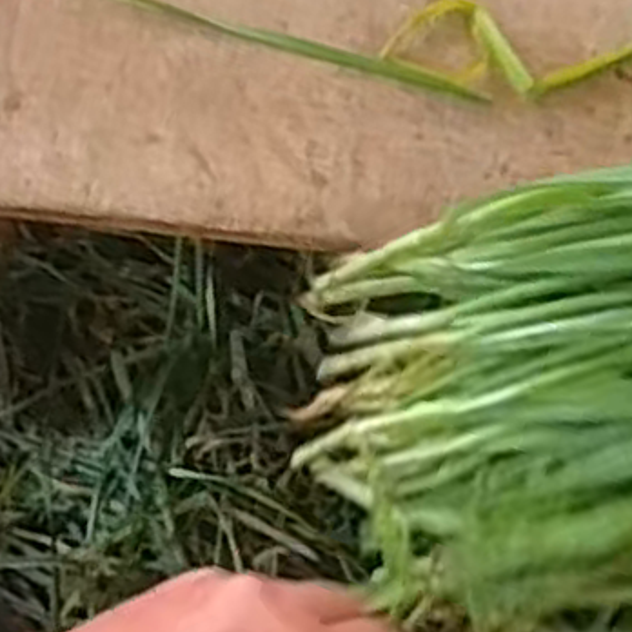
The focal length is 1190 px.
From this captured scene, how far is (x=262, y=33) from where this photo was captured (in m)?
0.481

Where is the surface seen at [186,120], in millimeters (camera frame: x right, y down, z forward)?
(-51, -77, 466)

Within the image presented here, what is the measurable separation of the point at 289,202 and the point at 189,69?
0.232 ft

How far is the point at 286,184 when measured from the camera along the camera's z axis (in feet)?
1.510

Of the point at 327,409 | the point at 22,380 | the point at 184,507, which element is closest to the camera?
the point at 327,409

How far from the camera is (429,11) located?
0.486 m

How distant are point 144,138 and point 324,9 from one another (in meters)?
0.093

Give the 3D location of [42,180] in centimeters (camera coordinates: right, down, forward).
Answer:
(-10.7, -5.3, 45.5)

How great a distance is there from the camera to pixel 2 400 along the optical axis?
76.8cm

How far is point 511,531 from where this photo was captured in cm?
35.2

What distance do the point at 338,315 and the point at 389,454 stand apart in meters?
0.073

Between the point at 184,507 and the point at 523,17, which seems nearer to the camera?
the point at 523,17

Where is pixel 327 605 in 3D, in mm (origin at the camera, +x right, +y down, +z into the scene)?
(3, 80, 341)

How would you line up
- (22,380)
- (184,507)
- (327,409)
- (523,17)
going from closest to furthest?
(327,409) → (523,17) → (184,507) → (22,380)

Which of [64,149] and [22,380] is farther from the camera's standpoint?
[22,380]

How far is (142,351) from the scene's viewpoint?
710 mm

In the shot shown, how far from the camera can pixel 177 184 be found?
0.458 m

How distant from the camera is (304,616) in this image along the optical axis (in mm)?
331

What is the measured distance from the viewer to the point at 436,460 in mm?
382

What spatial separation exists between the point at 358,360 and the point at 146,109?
132 millimetres

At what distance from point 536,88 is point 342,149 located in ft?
0.262

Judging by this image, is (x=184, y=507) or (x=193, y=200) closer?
(x=193, y=200)

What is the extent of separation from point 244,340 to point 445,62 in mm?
248
